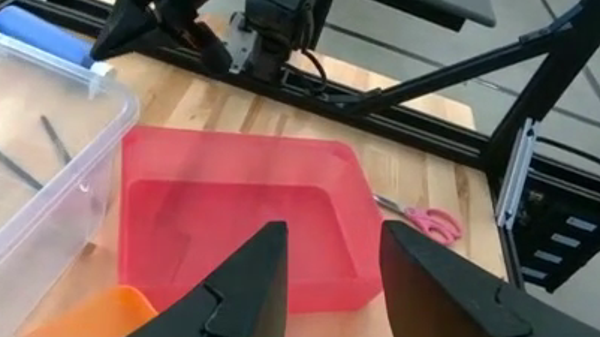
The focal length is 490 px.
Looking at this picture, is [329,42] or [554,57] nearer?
[554,57]

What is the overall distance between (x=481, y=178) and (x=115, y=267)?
51.5 centimetres

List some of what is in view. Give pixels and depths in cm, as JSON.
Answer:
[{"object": "blue bottle", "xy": [42, 35], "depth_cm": 57.6}]

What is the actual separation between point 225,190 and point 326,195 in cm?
12.4

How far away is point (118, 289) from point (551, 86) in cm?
57.6

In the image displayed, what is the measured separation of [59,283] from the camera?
413mm

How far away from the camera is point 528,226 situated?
30.14 inches

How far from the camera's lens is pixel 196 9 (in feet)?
1.439

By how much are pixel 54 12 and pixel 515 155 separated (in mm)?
675

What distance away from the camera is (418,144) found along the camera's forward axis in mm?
715

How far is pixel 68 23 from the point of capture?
67.5 cm

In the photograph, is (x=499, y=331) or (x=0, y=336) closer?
(x=499, y=331)

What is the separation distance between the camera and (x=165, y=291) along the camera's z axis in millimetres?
380

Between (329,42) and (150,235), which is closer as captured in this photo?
(150,235)

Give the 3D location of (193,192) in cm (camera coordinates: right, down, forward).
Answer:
(-11.7, 2.6, 53.1)

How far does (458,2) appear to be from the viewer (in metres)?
1.062

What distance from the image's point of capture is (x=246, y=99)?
26.80 inches

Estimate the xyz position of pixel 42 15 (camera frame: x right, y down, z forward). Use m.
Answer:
(-0.366, -0.217, 0.672)
